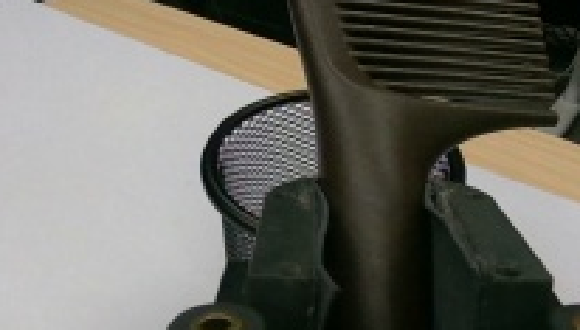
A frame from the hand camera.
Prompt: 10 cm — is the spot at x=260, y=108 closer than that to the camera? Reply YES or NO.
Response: NO.

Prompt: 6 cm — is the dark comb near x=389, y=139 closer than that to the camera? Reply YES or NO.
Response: NO.

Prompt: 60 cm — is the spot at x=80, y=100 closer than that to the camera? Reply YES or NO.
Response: YES.

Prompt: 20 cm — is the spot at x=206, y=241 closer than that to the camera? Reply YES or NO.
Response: NO.

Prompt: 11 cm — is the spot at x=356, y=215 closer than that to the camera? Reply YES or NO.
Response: YES.

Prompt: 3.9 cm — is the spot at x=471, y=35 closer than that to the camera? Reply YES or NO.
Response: NO.

